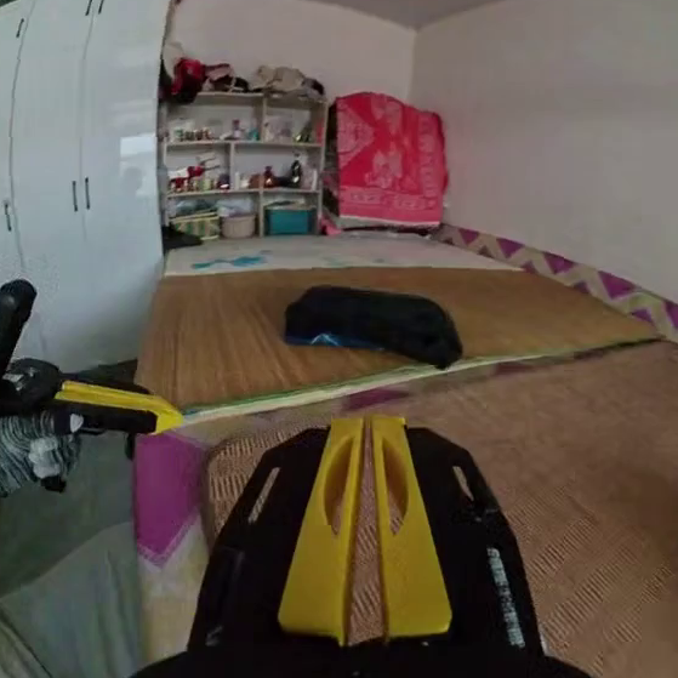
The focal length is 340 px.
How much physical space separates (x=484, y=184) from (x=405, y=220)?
2.828ft

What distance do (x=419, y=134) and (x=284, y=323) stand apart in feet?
10.646

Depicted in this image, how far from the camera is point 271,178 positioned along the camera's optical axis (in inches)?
131.98

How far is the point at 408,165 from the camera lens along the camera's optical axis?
10.907 ft

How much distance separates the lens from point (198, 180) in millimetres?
3136

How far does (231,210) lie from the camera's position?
11.057 feet

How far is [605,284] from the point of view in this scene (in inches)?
80.92

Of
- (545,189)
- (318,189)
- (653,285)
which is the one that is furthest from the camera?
(318,189)

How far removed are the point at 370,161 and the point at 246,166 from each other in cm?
121.2

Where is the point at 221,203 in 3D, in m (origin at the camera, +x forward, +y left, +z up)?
(3.306, 1.180, 1.407)

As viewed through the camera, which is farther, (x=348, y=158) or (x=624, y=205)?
(x=348, y=158)

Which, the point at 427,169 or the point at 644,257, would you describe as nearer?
the point at 644,257

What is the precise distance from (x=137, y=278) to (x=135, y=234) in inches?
14.31

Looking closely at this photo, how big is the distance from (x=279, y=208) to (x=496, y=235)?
2.153 m

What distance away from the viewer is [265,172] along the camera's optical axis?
10.891ft

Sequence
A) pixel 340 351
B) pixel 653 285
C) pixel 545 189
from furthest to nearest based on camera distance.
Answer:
pixel 545 189, pixel 653 285, pixel 340 351

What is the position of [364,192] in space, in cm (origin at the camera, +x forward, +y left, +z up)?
(325.5, -23.0, 144.2)

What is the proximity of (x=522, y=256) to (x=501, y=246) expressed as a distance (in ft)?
0.842

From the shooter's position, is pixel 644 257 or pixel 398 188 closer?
pixel 644 257

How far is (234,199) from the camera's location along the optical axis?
3.349m

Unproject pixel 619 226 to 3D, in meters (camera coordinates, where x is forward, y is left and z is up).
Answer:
(1.942, -1.964, 0.935)

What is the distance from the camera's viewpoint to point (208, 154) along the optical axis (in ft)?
10.309

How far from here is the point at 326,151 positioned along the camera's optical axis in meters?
3.300
